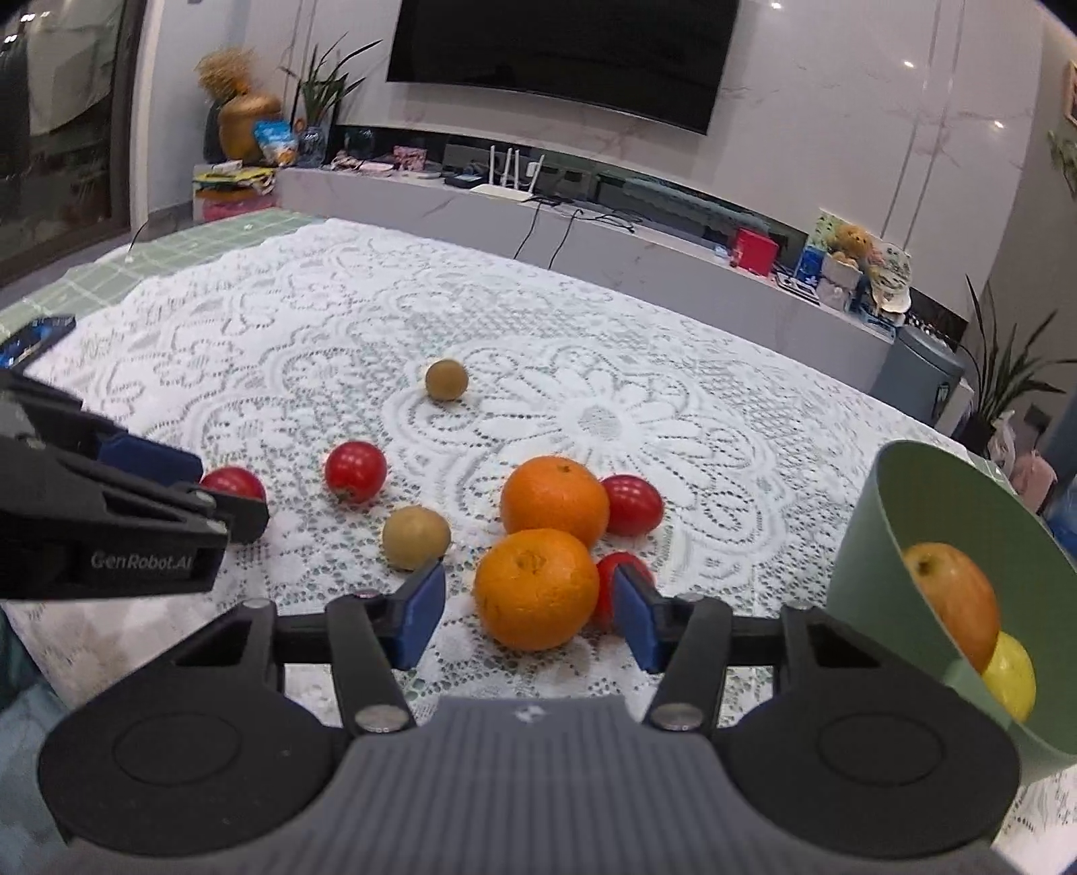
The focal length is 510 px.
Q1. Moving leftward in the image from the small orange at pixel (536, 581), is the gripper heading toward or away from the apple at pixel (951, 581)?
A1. Away from.

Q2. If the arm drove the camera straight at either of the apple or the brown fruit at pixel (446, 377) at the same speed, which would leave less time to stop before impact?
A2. The apple.

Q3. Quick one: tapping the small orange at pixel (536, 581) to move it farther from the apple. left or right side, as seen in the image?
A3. Right.

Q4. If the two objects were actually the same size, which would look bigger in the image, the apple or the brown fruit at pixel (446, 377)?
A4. The apple.

